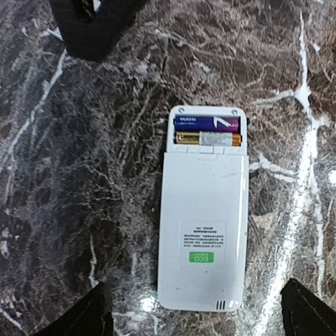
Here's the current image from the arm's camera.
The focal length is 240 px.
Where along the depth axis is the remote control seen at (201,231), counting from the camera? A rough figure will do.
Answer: 143 mm
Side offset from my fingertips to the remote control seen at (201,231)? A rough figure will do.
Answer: 3 mm right
